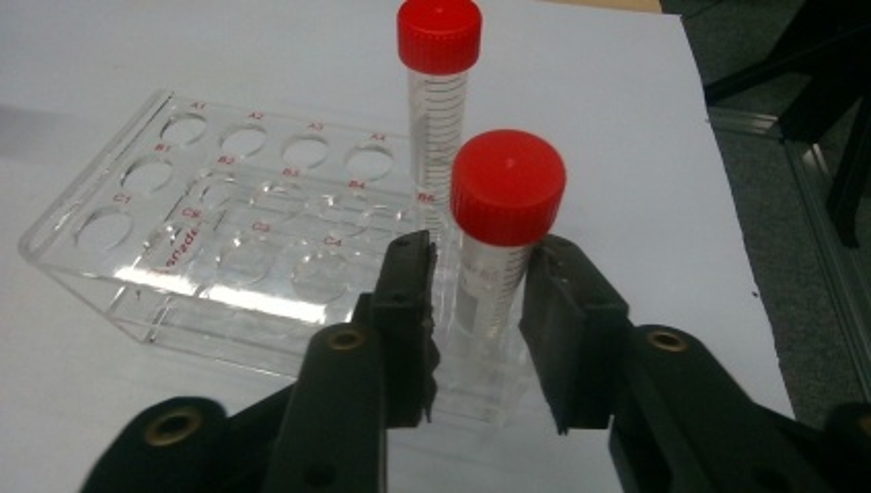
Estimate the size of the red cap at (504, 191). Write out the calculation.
Actual span ≈ 1.7 cm
Opposite edges: (492, 242), (520, 132)
Span in the image = sqrt((520 - 492)^2 + (242 - 132)^2) = 114 px
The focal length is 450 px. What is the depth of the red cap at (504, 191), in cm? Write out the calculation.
Depth = focal length * actual span / span in the image = 450 * 1.7 / 114 = 6.7 cm
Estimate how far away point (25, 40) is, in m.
0.306
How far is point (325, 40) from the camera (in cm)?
31.7
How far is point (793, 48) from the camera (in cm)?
105.9
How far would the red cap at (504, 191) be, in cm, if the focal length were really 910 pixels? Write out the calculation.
Depth = focal length * actual span / span in the image = 910 * 1.7 / 114 = 13.6 cm
